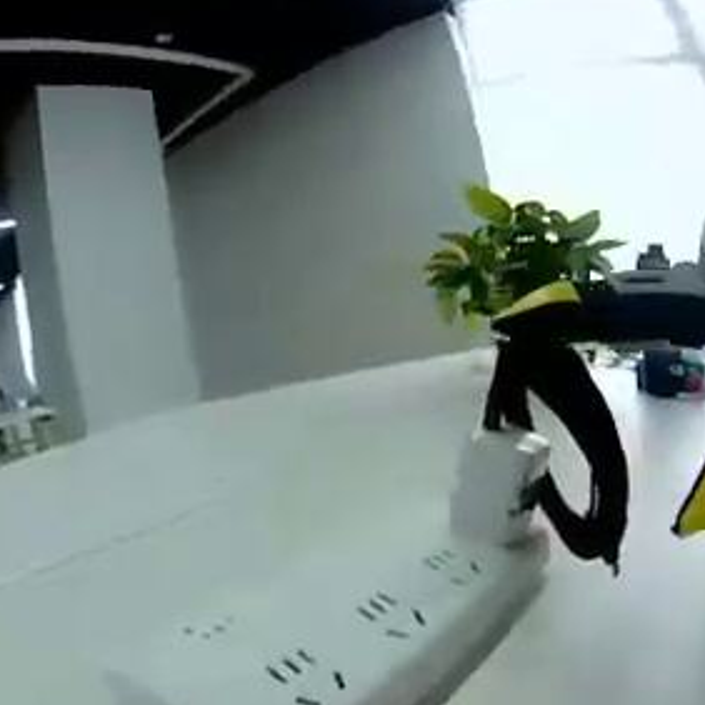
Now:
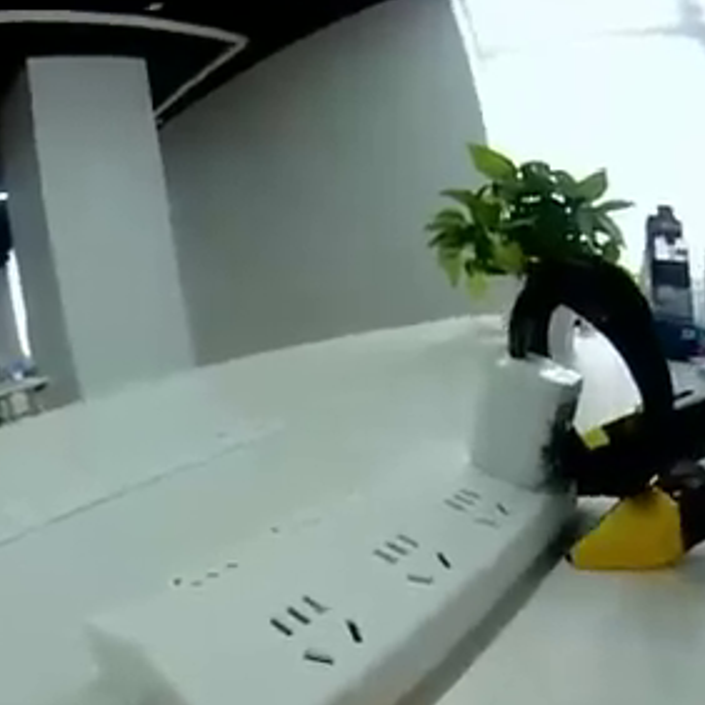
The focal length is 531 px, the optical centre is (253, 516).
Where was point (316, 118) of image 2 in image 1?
[319, 151]
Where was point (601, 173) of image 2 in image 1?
[593, 214]
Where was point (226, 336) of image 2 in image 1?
[231, 368]
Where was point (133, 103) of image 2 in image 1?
[140, 134]
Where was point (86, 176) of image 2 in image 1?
[93, 206]
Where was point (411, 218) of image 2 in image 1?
[411, 250]
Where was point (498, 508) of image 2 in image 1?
[472, 568]
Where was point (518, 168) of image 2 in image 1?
[513, 209]
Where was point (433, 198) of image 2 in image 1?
[433, 237]
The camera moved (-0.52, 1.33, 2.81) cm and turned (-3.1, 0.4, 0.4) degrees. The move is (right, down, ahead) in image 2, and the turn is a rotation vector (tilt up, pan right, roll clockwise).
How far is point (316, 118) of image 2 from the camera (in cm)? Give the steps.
Match in image 1: (319, 151)
Lens distortion: too large to triangulate
Depth: about 220.8 cm
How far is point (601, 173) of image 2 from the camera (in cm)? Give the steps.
Match in image 1: (593, 214)
Lens distortion: too large to triangulate
Depth: about 58.7 cm
